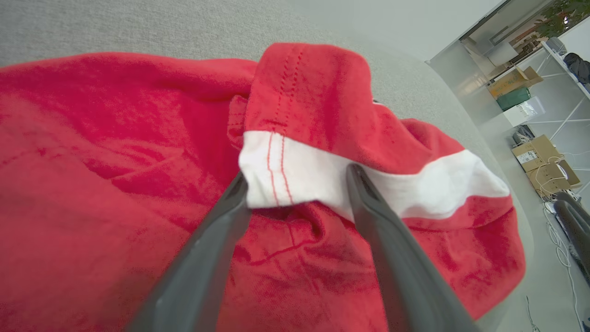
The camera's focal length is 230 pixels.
Behind the spot at x=422, y=83, at a greater camera distance, sits the spot at x=534, y=99, by 2079 millimetres.
Behind the spot at x=61, y=72, at a greater camera distance, sits the spot at x=444, y=112, by 303 millimetres.
Behind the spot at x=99, y=96, at a greater camera distance, sits the spot at x=386, y=83, by 212 millimetres.
As far as I can tell, the spot at x=307, y=66 is 100 millimetres from the camera.
distance from the spot at x=422, y=83 to the spot at x=386, y=83 is roughly 150 millimetres
In the real scene, the spot at x=99, y=96 and the spot at x=61, y=72 are separated by 16 millimetres, point to point.
